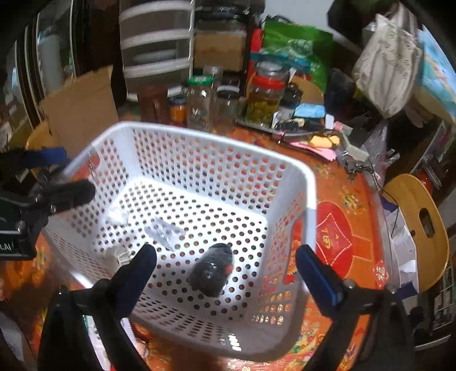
Does the width of the dark knitted roll exceed 11 cm? (Y/N) N.
